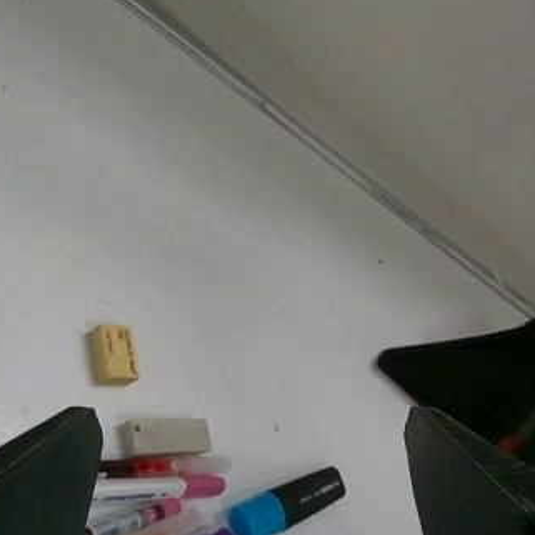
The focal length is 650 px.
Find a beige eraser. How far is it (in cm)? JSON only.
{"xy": [110, 339], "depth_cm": 37.0}
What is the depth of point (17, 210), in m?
0.373
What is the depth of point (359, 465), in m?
0.502
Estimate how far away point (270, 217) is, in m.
0.546
